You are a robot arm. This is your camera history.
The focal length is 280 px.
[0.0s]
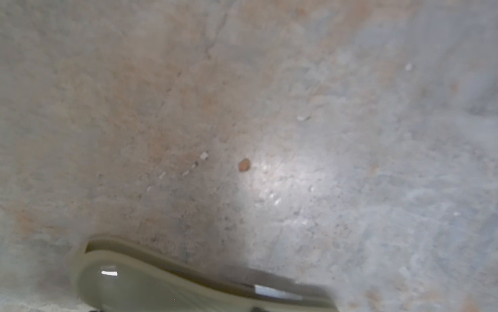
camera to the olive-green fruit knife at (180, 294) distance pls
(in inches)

3.4 inches

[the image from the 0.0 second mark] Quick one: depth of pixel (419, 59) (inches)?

3.3 inches

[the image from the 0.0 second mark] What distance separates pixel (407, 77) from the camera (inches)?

3.3 inches

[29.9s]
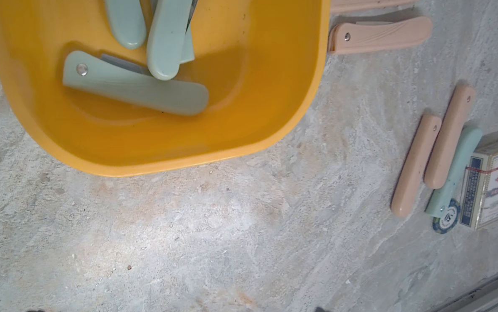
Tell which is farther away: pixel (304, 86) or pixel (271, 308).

pixel (271, 308)

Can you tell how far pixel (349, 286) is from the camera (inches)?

13.9 inches

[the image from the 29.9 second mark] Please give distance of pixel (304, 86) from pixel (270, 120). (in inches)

1.0 inches

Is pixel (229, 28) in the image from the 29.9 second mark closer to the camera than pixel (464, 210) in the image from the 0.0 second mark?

no

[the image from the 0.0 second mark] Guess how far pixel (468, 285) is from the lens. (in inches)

5.0 inches

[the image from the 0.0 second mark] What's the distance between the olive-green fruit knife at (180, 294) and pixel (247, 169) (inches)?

1.7 inches

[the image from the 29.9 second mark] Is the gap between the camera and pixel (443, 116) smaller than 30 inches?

yes

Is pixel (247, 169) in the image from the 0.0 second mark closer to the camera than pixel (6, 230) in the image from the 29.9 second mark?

yes

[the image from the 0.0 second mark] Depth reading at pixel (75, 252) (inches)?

3.1 inches

